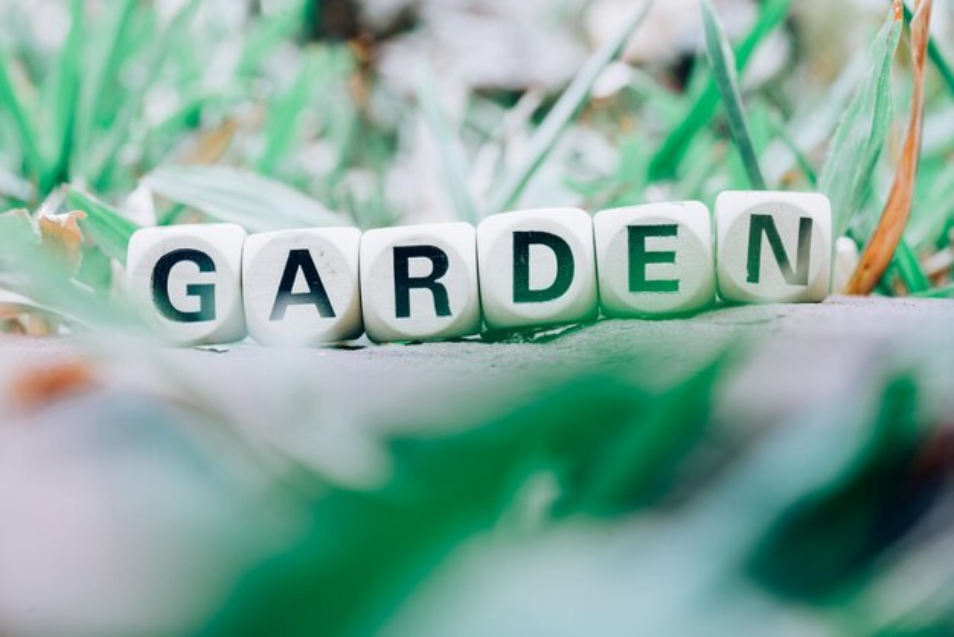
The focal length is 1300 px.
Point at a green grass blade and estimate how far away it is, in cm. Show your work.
Location: (861, 133)
Opposite edges: (835, 235), (892, 12)
Size in the image = sqrt((892 - 835)^2 + (235 - 12)^2) = 230 px
Physical size ≈ 3.4 cm
Depth = focal length * physical size / size in the image = 1300 * 3.4 / 230 = 19.2 cm
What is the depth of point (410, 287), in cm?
17.4
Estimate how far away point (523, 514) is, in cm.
12.4
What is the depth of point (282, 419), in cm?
12.7
